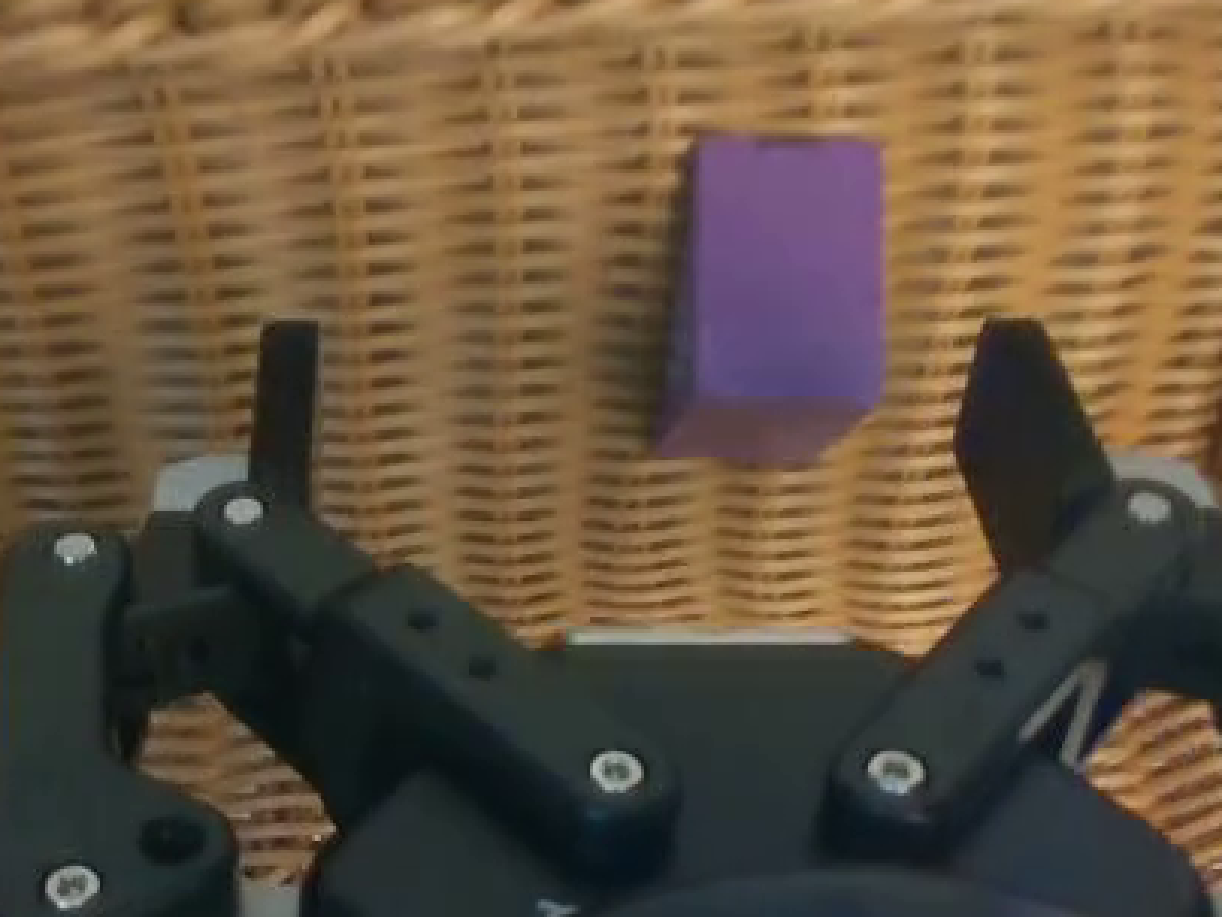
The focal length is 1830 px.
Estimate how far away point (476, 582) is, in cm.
34.9
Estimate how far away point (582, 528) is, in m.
0.340
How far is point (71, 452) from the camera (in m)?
0.329
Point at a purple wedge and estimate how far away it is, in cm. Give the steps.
Pixel: (775, 292)
Endpoints: (676, 288), (883, 311)
Span in pixels = sqrt((883 - 676)^2 + (311 - 288)^2) = 208 px
Real span: about 3.2 cm
Depth = focal length * real span / span in pixels = 1830 * 3.2 / 208 = 28.2 cm
